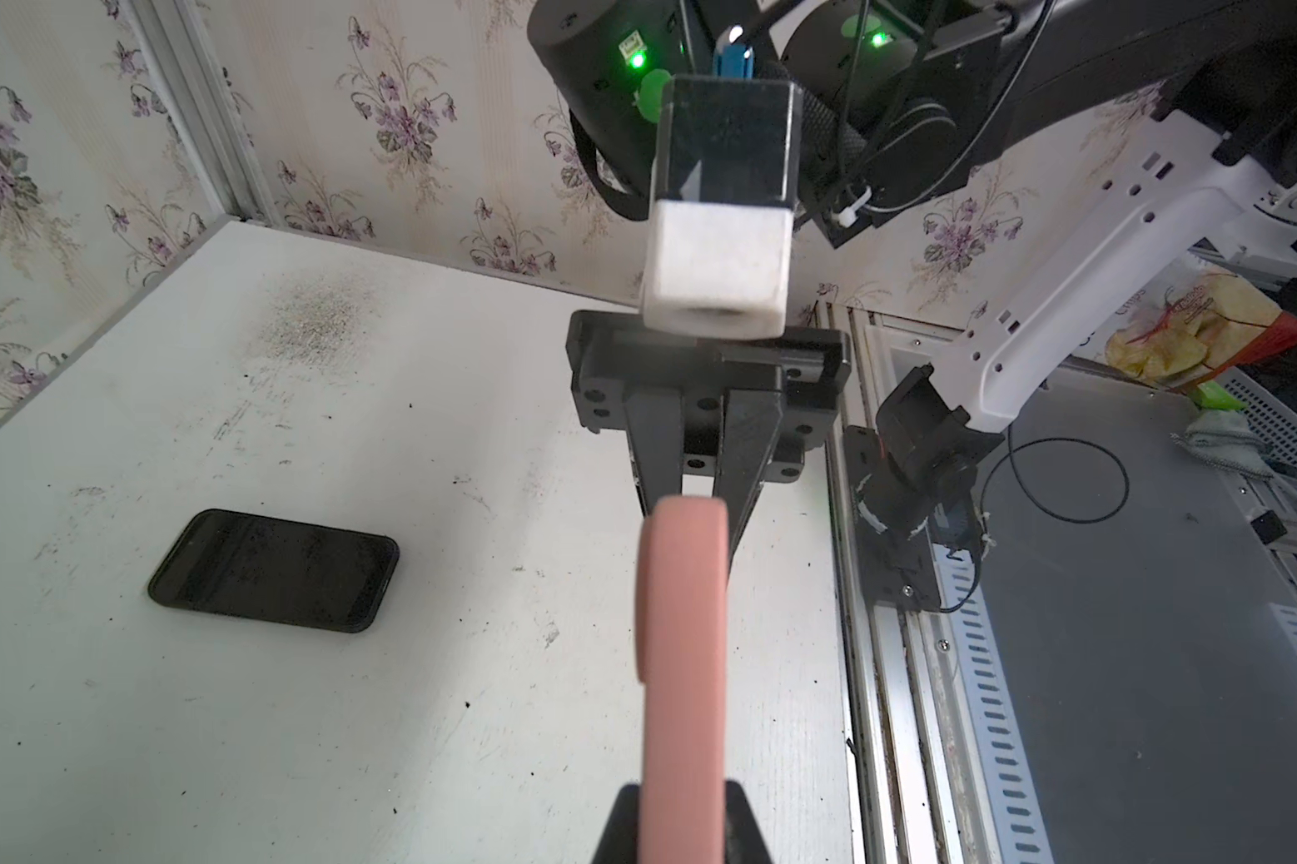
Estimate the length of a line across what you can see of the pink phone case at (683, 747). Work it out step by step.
True size ≈ 1.0 cm
Opposite edges: (643, 747), (723, 748)
Size in pixels = sqrt((723 - 643)^2 + (748 - 747)^2) = 80 px
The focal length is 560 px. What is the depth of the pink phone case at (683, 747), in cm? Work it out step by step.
Distance = focal length * true size / size in pixels = 560 * 1.0 / 80 = 7.0 cm
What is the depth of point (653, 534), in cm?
7.9
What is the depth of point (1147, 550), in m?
0.59
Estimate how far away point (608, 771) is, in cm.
38.7
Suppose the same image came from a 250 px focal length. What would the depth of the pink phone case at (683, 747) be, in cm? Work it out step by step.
Distance = focal length * true size / size in pixels = 250 * 1.0 / 80 = 3.1 cm
